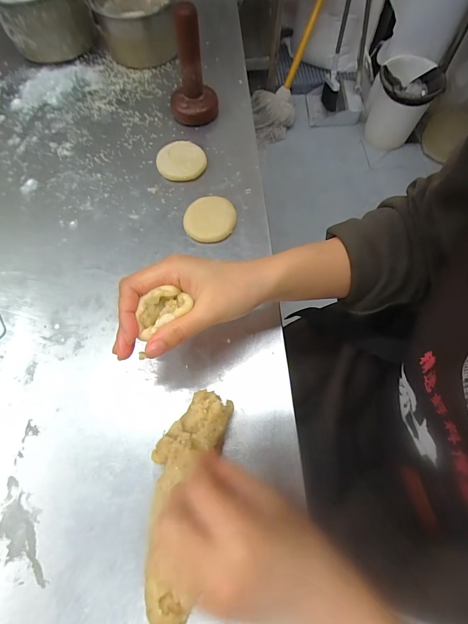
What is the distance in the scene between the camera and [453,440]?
8.16 inches

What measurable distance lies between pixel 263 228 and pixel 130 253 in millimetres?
165

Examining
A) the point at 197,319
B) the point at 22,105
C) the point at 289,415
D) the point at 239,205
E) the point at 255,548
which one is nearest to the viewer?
the point at 255,548

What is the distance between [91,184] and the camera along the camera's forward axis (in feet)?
1.430

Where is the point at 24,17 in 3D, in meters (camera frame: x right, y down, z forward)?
(-0.300, -0.422, 0.470)

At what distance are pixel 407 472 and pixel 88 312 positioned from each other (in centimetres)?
37.0

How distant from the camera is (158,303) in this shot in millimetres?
257

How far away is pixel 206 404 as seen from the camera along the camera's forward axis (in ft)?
0.972

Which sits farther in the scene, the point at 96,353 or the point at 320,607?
the point at 96,353

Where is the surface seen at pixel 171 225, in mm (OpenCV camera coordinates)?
(-78, -108, 410)

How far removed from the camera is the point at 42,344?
353 millimetres

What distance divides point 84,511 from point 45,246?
292 millimetres

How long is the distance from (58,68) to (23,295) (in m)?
0.401

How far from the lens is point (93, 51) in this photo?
55.7cm

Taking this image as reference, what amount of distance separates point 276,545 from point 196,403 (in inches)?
5.30

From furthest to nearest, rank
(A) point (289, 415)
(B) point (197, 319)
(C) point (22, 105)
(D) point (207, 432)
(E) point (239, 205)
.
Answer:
(C) point (22, 105)
(E) point (239, 205)
(A) point (289, 415)
(D) point (207, 432)
(B) point (197, 319)

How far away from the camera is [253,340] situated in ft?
1.156

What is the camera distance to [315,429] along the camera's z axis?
407mm

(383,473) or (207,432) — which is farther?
(383,473)

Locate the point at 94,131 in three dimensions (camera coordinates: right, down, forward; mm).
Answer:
(-201, -259, 472)

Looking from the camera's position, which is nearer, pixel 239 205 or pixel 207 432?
pixel 207 432

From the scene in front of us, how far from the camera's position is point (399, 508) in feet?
1.062

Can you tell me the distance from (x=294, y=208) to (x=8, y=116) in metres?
1.170
